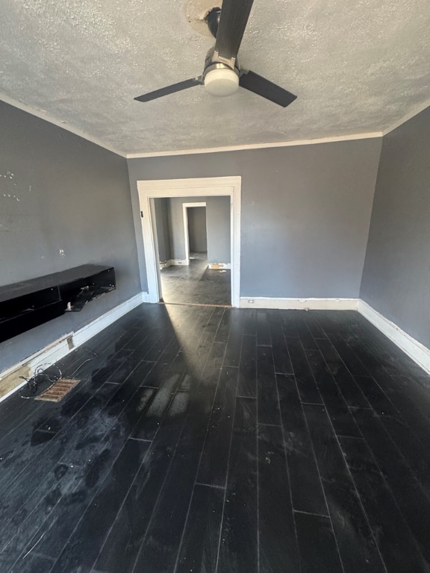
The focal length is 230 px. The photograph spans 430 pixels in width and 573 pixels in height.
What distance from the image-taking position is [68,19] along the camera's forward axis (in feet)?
3.76

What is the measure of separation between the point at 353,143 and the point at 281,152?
89cm

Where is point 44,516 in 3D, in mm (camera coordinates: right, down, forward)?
(-837, 1130, 1136)

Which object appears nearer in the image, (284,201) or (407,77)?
(407,77)

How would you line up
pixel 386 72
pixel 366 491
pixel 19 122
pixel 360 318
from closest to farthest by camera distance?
pixel 366 491, pixel 386 72, pixel 19 122, pixel 360 318

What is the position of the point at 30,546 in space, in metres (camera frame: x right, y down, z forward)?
(-0.82, 1.16, 1.03)

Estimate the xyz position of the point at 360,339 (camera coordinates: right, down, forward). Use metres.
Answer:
(1.70, 0.62, 2.70)

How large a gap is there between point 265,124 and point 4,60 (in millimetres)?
2162

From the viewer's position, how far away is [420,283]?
2.25 meters

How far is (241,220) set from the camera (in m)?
3.43

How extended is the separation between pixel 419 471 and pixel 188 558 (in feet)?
4.33

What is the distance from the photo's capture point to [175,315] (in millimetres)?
3518

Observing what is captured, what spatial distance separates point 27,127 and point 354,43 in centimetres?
253

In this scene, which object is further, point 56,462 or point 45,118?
point 45,118

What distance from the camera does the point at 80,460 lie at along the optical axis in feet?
4.59

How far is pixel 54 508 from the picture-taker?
117cm

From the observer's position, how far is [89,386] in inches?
80.4

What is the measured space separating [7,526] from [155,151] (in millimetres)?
3832

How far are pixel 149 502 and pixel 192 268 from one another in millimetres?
5884

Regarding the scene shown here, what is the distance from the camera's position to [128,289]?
12.1 feet

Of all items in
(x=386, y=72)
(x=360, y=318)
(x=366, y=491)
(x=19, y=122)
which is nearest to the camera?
(x=366, y=491)

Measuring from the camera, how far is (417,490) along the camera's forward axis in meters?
1.22

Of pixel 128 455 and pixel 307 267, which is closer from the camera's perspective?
pixel 128 455
